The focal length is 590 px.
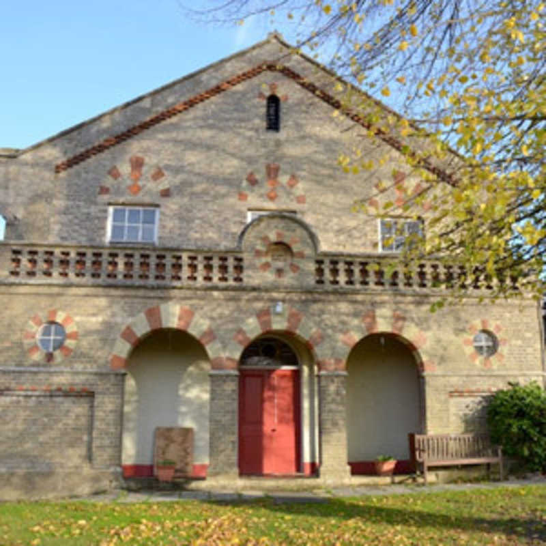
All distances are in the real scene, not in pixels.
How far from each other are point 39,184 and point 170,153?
3501 mm

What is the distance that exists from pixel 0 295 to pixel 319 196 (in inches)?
325

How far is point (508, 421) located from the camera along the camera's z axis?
12.9 m

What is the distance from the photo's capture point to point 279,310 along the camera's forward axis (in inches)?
522

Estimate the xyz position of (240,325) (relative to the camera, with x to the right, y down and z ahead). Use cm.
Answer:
(-73, 118, 1322)

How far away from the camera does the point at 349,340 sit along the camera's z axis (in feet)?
44.0

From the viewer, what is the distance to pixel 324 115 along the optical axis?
1673cm

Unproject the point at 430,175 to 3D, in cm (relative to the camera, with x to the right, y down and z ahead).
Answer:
(208, -129, 776)

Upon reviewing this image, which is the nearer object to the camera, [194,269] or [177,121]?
[194,269]

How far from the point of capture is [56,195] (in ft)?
50.3

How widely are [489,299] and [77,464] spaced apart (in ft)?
32.3

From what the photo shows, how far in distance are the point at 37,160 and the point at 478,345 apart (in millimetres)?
12109

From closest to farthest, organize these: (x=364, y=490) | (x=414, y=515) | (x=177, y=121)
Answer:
(x=414, y=515), (x=364, y=490), (x=177, y=121)

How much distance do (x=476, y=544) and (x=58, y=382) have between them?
8707mm

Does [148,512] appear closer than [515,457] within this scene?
Yes

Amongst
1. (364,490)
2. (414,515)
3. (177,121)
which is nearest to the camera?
(414,515)

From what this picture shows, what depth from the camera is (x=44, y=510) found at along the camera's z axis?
10.1m

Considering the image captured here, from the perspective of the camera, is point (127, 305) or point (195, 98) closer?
point (127, 305)

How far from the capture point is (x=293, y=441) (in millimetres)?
14258

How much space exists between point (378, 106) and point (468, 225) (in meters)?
2.17

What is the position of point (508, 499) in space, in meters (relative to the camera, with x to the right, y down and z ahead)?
(4.27, 4.11, 10.69)

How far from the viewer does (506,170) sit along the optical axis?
8211mm

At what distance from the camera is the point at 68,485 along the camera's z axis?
11.9m
